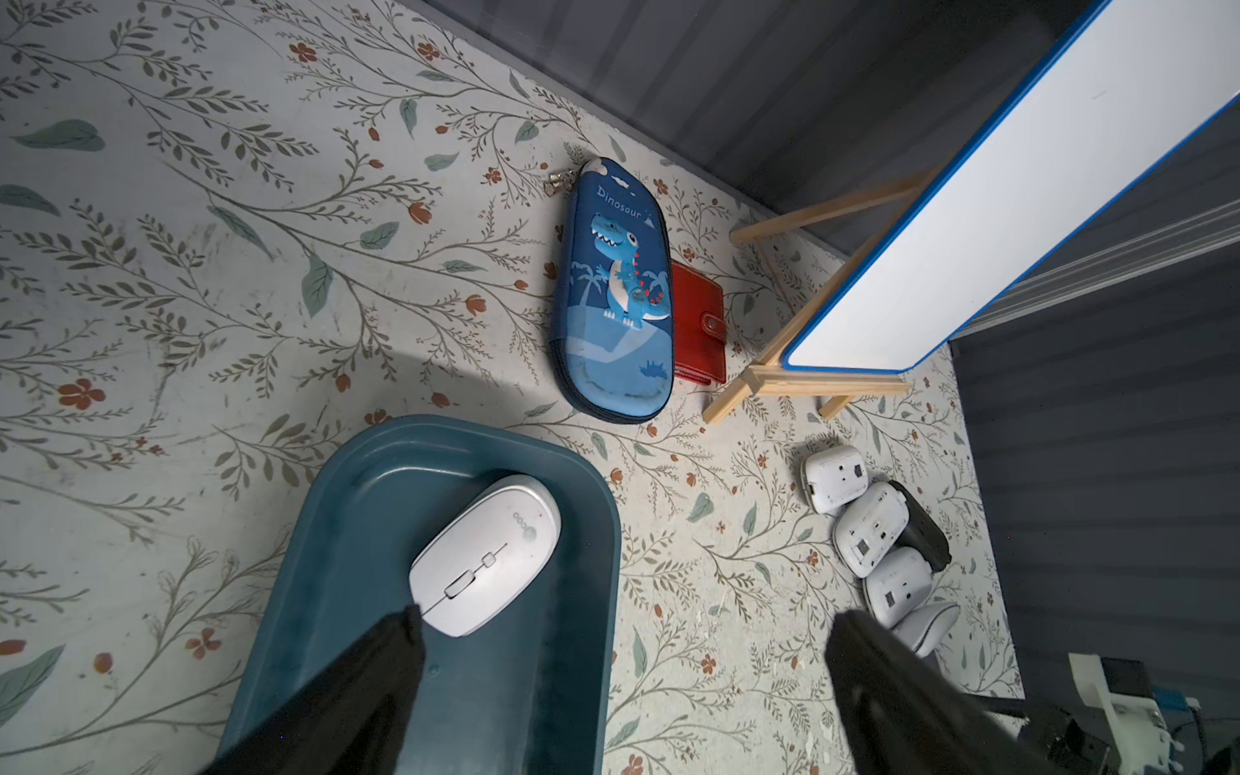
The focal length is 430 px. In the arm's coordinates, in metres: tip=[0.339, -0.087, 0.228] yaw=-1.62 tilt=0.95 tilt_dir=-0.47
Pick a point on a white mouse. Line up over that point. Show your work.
White mouse: pixel (485, 555)
Going straight down, the gripper lands at: (456, 594)
Offset right in the image: about 0.013 m
Offset up in the image: about 0.019 m
Image right, in the arm's axes = (cos(yaw), sin(yaw)) = (cos(-1.62), sin(-1.62)) = (-0.049, -0.999)
Image up, in the arm's axes = (-sin(yaw), cos(yaw)) = (0.999, -0.049)
Move = offset right * image right + offset up * image up = 0.013 * (-0.049, -0.999) + 0.019 * (0.999, -0.049) = (0.018, -0.014) m
Goal = tip + move = (0.339, -0.087) + (0.018, -0.014) = (0.357, -0.101) m
Length of the move = sqrt(0.018^2 + (-0.014)^2) = 0.023 m
Lined up before the move (within 0.02 m)? 0.023 >= 0.02, so no
